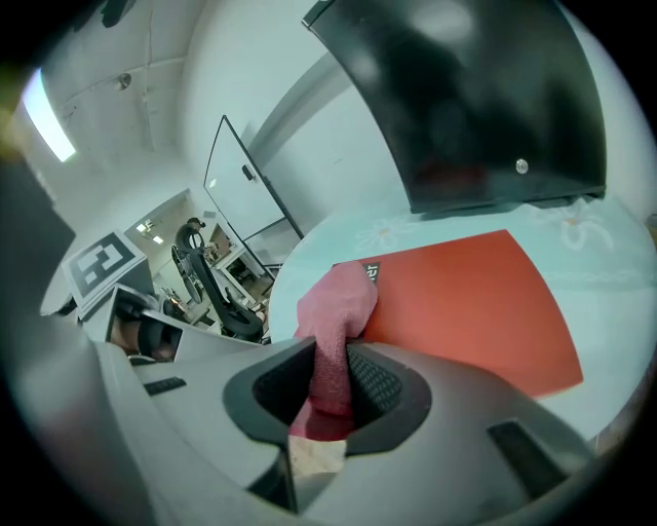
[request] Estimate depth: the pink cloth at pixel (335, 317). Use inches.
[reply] 4.0 in
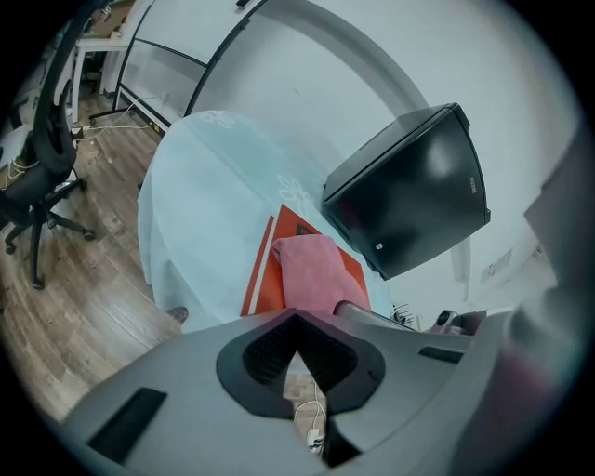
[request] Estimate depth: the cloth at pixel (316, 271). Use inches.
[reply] 6.3 in
